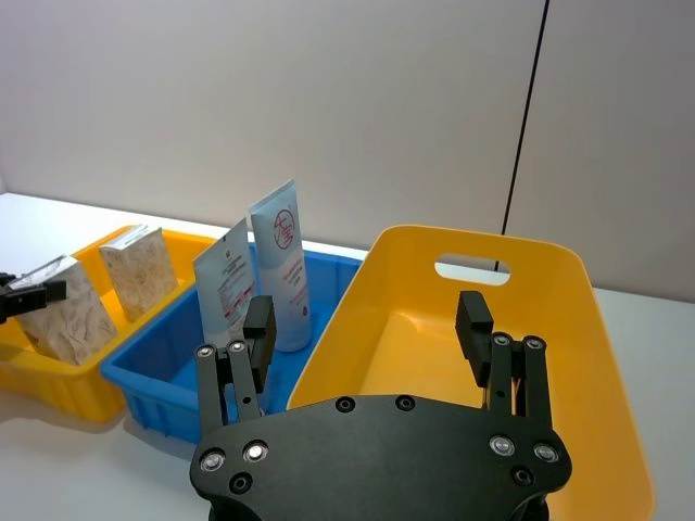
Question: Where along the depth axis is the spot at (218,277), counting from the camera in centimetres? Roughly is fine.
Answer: 30

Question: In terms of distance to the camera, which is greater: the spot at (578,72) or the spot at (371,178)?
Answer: spot at (371,178)

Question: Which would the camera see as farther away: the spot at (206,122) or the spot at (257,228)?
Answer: spot at (206,122)

